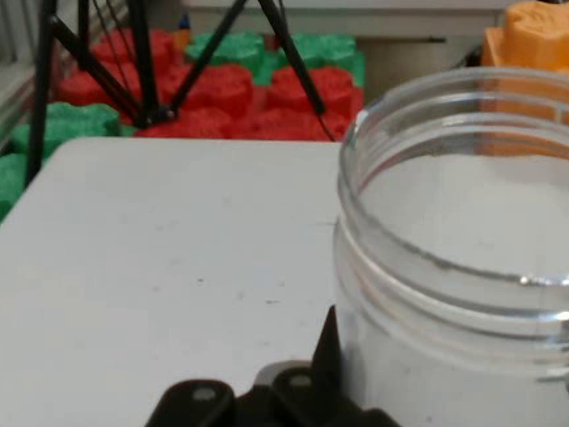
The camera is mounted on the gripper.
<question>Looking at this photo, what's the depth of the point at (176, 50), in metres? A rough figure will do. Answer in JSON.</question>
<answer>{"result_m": 1.31}</answer>
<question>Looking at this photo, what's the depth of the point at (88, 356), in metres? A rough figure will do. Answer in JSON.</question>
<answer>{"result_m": 0.57}</answer>
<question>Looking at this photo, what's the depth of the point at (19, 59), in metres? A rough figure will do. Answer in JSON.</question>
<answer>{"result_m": 1.12}</answer>
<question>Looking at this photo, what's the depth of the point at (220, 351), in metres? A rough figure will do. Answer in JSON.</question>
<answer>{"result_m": 0.56}</answer>
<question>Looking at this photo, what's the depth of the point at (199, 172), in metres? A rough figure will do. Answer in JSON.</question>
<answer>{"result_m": 0.79}</answer>
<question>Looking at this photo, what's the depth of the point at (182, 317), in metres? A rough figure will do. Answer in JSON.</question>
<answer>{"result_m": 0.60}</answer>
